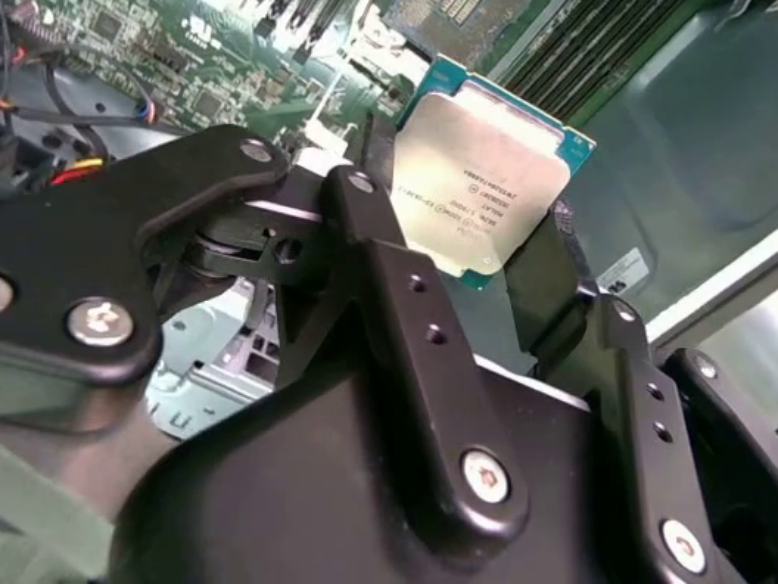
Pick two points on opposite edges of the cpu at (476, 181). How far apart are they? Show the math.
True size ≈ 4.3 cm
Endpoints: (395, 134), (540, 219)
Apparent size = √((540 − 395)² + (219 − 134)²) = 168 px
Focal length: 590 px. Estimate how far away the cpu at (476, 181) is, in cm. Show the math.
Distance = focal length × true size / apparent size = 590 × 4.3 / 168 = 15.1 cm
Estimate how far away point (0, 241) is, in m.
0.064
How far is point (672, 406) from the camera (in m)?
0.093
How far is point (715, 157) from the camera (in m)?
0.217
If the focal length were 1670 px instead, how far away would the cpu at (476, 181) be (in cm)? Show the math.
Distance = focal length × true size / apparent size = 1670 × 4.3 / 168 = 42.7 cm
